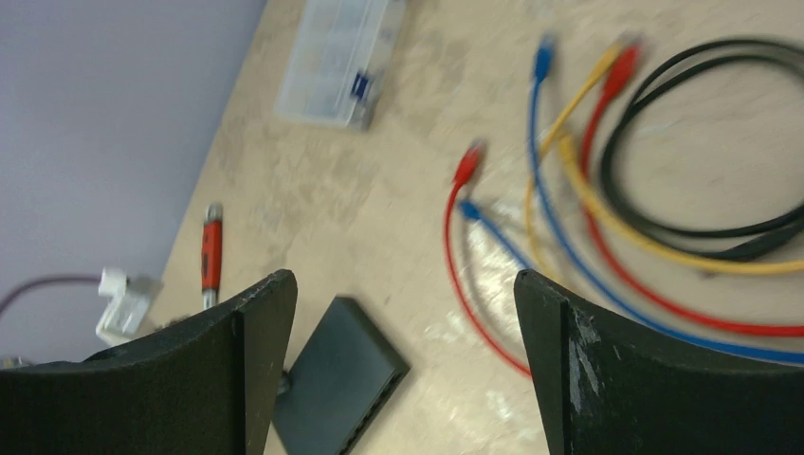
State the distance between the gripper fingertips and the red plug seen at (x=470, y=161). (in meters) Answer in JSON.
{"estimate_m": 0.226}
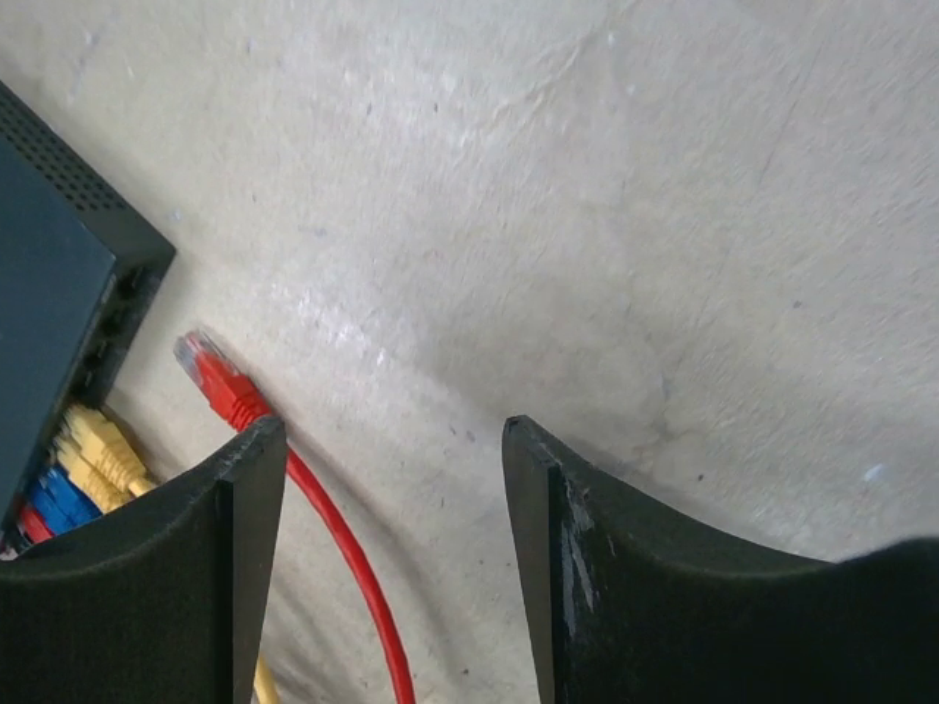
State the distance between the gripper fingertips and the yellow plug seen at (x=106, y=451). (in meters) Answer in JSON.
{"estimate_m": 0.122}
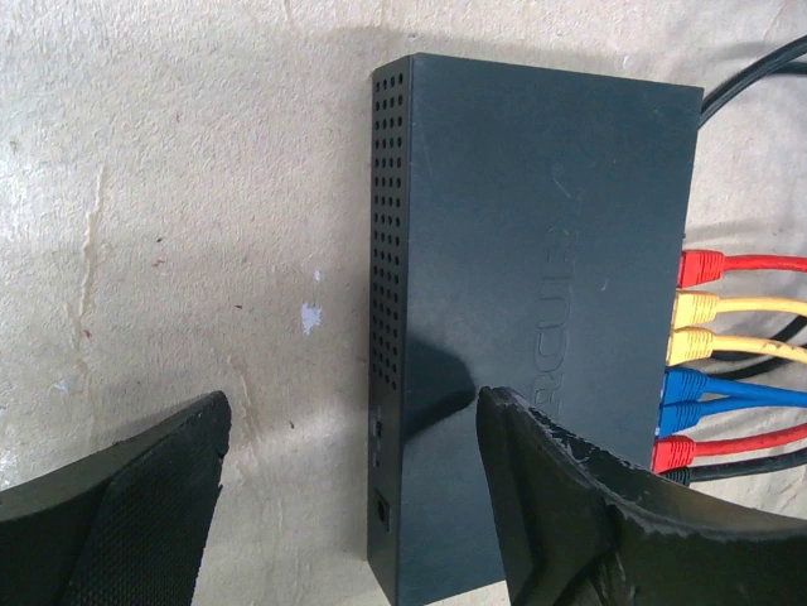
State the distance between the gripper fingertips and the red plug seen at (x=700, y=261). (in meters) Answer in JSON.
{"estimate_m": 0.137}
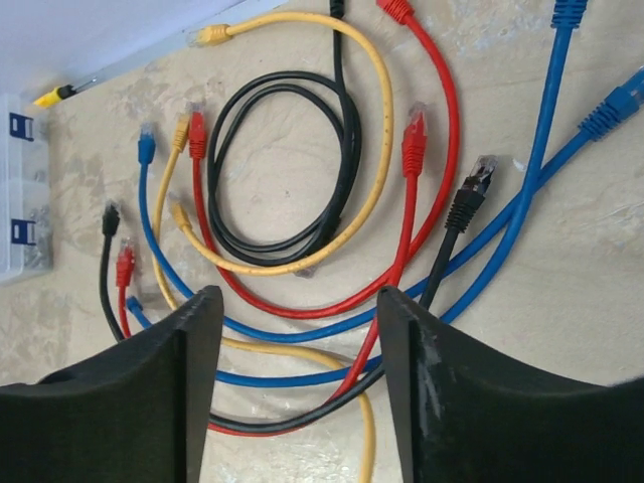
State the distance between the gripper fingertips and the red plug seen at (x=414, y=146). (in meters) Answer in JSON.
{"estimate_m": 0.129}
